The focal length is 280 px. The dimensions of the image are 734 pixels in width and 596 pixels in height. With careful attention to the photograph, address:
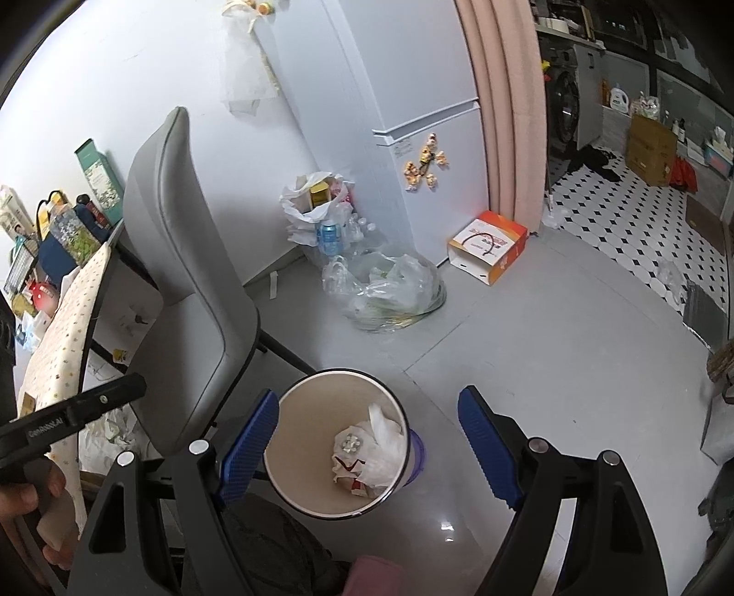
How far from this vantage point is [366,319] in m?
0.942

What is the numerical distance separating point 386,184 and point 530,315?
64.4 centimetres

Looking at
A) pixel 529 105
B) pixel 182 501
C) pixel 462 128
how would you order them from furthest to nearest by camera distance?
pixel 462 128 > pixel 529 105 > pixel 182 501

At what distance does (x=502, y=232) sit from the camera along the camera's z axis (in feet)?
3.134

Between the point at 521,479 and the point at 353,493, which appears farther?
the point at 353,493

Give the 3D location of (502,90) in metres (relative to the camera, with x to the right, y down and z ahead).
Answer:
(0.433, -0.717, 0.605)

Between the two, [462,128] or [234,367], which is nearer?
[234,367]

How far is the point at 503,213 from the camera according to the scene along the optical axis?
3.322ft

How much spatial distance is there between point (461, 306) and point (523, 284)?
263mm

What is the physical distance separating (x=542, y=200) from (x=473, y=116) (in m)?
0.417

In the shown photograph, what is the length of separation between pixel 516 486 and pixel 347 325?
99.4cm

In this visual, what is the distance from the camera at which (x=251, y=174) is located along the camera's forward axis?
0.998 m

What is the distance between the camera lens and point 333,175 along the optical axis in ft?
3.362

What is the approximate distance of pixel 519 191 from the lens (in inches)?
34.61

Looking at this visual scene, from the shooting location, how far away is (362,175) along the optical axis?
868mm

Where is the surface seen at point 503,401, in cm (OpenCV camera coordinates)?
(39.7, 25.3, 72.3)

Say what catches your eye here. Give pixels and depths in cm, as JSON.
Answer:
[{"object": "bin", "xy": [294, 440], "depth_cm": 48.3}, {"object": "white fridge", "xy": [399, 138], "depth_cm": 65.1}]

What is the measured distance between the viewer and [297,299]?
120.9 cm
